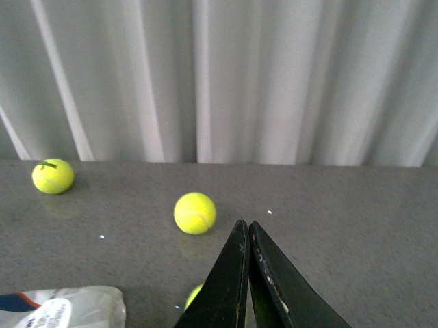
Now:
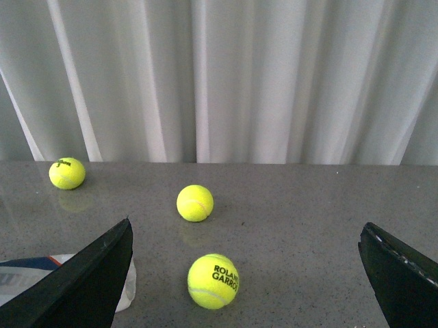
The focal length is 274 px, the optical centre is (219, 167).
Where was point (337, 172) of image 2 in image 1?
[352, 175]
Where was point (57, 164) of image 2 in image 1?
[41, 166]
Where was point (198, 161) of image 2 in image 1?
[199, 161]
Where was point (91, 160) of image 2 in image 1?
[82, 159]
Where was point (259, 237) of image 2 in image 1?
hidden
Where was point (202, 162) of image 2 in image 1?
[203, 162]
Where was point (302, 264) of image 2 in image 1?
[318, 287]
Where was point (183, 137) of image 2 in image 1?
[183, 135]
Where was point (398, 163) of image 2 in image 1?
[419, 164]
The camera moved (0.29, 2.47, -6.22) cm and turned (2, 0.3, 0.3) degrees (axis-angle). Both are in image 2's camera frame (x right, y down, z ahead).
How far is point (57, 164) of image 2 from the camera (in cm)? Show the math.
In image 1: (41, 166)
Lens distortion: small
Without the rotation = (41, 166) rotated by (-2, -0.3, -0.3) degrees = (39, 177)
Disparity in x = 39 - 57 = -18 px
Pixels from centre = 39 - 219 = -180 px
Depth = (focal length × move right - pixels from centre × move ahead) / disparity = (274 × 0.29 - (-180) × (-6.22)) / (-18) = (79.46 - 1119.6) / (-18) = -1040.14 / (-18) = 57.8 cm
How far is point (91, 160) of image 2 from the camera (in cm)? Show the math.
In image 1: (82, 159)
Lens distortion: small
Without the rotation = (82, 159) rotated by (-2, -0.3, -0.3) degrees = (80, 169)
Disparity in x = 80 - 91 = -11 px
Pixels from centre = 80 - 219 = -139 px
Depth = (focal length × move right - pixels from centre × move ahead) / disparity = (274 × 0.29 - (-139) × (-6.22)) / (-11) = (79.46 - 864.58) / (-11) = -785.12 / (-11) = 71.4 cm
